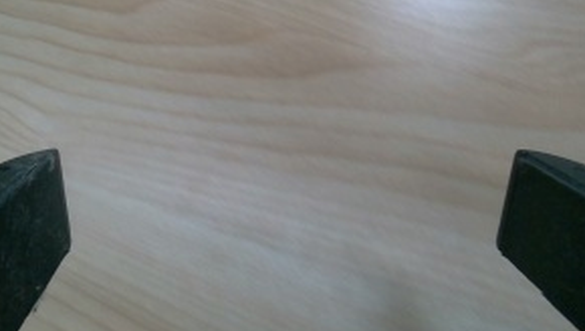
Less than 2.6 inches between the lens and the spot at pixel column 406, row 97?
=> No
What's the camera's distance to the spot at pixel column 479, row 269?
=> I'd estimate 5.5 inches.
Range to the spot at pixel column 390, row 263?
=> 5.4 inches or so.
